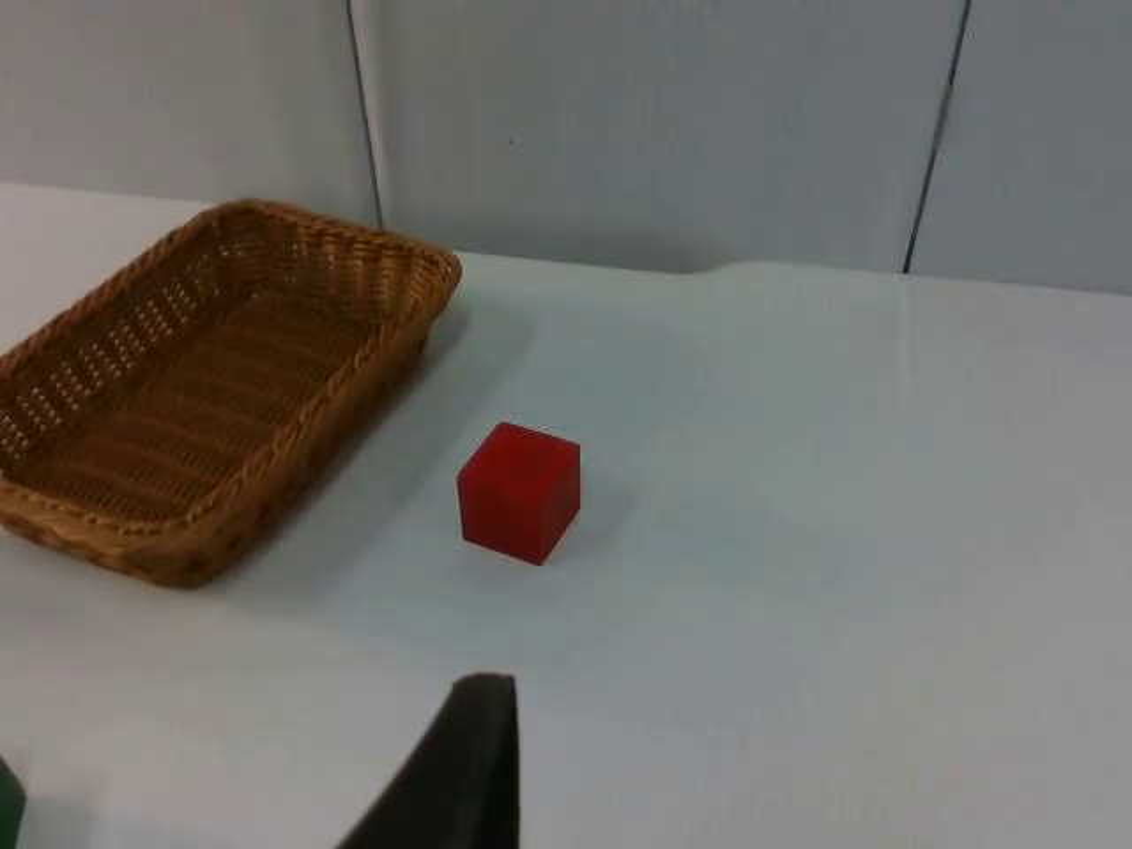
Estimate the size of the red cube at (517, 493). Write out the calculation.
Physical size ≈ 6.6 cm
Opposite edges: (499, 550), (538, 432)
Apparent size = √((538 - 499)² + (550 - 432)²) = 124 px
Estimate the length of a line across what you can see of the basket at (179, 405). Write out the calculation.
Physical size ≈ 27.5 cm
Opposite edges: (43, 544), (336, 222)
Apparent size = √((336 - 43)² + (544 - 222)²) = 435 px
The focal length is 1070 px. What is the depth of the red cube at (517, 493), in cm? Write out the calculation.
Depth = focal length · physical size / apparent size = 1070 · 6.6 / 124 = 57.0 cm
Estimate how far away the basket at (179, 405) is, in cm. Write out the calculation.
Depth = focal length · physical size / apparent size = 1070 · 27.5 / 435 = 67.6 cm
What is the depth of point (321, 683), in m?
0.520
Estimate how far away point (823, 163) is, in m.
0.733
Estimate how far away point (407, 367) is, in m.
0.671
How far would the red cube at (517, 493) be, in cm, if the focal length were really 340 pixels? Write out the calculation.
Depth = focal length · physical size / apparent size = 340 · 6.6 / 124 = 18.1 cm
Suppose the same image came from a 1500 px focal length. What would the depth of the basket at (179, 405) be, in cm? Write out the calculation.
Depth = focal length · physical size / apparent size = 1500 · 27.5 / 435 = 94.8 cm
